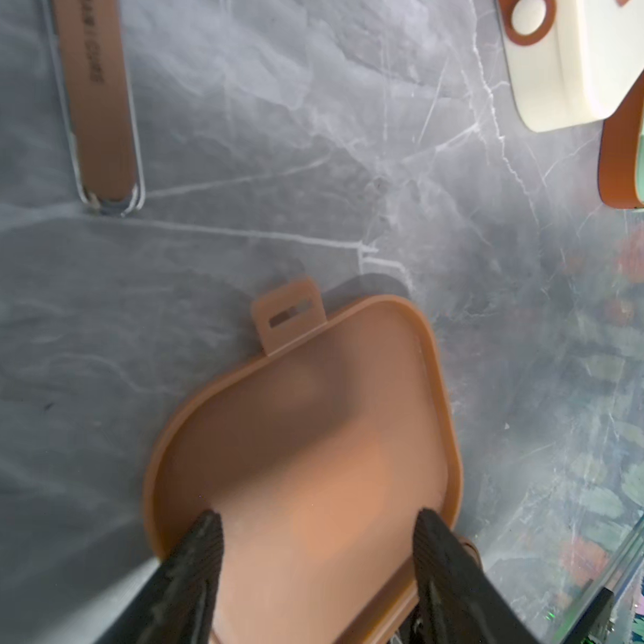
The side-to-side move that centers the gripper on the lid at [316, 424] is 0.3 cm to the left.
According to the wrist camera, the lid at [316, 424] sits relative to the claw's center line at 1.0 cm up.
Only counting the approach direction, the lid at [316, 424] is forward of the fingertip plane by 2.6 cm.
